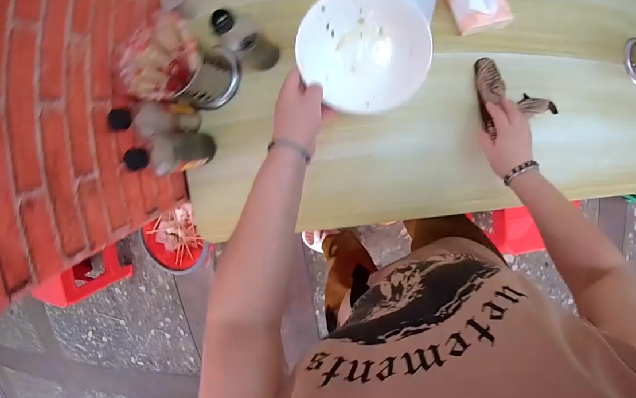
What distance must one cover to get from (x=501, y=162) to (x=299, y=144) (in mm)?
302

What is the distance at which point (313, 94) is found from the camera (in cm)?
43.1

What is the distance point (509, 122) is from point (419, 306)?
36.1cm

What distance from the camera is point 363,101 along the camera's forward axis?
18.03 inches

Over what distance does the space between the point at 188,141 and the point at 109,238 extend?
214 mm

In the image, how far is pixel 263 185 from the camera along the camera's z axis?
0.39m

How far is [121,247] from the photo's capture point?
1.50 meters

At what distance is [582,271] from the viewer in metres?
0.33

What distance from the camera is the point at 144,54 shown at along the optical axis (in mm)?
398

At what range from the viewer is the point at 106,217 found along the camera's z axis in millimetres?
417

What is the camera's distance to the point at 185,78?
479mm

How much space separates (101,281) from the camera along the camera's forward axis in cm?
132.4

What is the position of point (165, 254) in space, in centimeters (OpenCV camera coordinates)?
(-56.2, 18.7, 118.8)

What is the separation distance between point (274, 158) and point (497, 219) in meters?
0.76

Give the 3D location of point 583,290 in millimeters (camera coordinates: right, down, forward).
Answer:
(300, 102, 310)

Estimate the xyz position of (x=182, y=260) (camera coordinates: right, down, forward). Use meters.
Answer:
(-0.506, 0.214, 1.222)

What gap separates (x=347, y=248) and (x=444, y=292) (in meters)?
0.94

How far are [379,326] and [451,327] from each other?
67 millimetres
